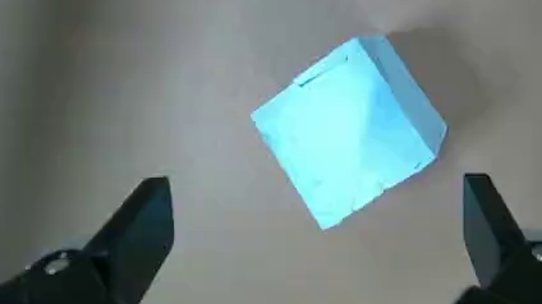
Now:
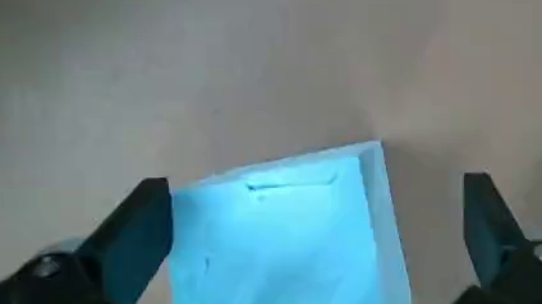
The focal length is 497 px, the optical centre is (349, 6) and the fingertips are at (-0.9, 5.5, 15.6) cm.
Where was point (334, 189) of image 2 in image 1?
[350, 65]
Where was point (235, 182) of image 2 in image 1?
[290, 85]
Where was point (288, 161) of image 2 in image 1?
[315, 66]
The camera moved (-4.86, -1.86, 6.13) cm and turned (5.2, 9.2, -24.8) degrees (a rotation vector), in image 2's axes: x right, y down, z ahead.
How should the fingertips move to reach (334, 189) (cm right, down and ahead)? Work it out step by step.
Same point in image 1: (350, 65)
Lens distortion: small
Corrected for the turn = (350, 65) rotated by (-5.2, -9.2, 24.8) degrees = (236, 89)
Shift in y = 89 − 189 = -100 px
Pixels from centre = 89 − 6 = 83 px
Depth = (focal length × move down − pixels from centre × move ahead) ÷ shift = (497 × (-1.86) − 83 × 6.13) ÷ (-100) = (-924.42 − 508.79) ÷ (-100) = -1433.21 ÷ (-100) = 14.3 cm
Right of the camera = (x − centre x) × depth ÷ focal length = (334 − 349) × 14.3 ÷ 497 = -0.4 cm
Down from the camera = (y − centre y) × depth ÷ focal length = (189 − 6) × 14.3 ÷ 497 = 5.3 cm
From the fingertips = (right, down, depth) − fingertips = (-0.4, 5.3, 14.3) − (-0.9, 5.5, 15.6) = (0.5, -0.2, -1.3) cm
If I closed now, would that point be between the fingertips? yes
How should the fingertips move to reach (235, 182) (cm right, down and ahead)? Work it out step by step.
Same point in image 1: (290, 85)
Lens distortion: small
Corrected for the turn = (290, 85) rotated by (-5.2, -9.2, 24.8) degrees = (168, 83)
Shift in y = 83 − 182 = -99 px
Pixels from centre = 83 − 6 = 77 px
Depth = (focal length × move down − pixels from centre × move ahead) ÷ shift = (497 × (-1.86) − 77 × 6.13) ÷ (-99) = (-924.42 − 472.01) ÷ (-99) = -1396.43 ÷ (-99) = 14.1 cm
Right of the camera = (x − centre x) × depth ÷ focal length = (235 − 349) × 14.1 ÷ 497 = -3.2 cm
Down from the camera = (y − centre y) × depth ÷ focal length = (182 − 6) × 14.1 ÷ 497 = 5.0 cm
From the fingertips = (right, down, depth) − fingertips = (-3.2, 5.0, 14.1) − (-0.9, 5.5, 15.6) = (-2.3, -0.5, -1.5) cm
If I closed now, would that point be between the fingertips? maybe
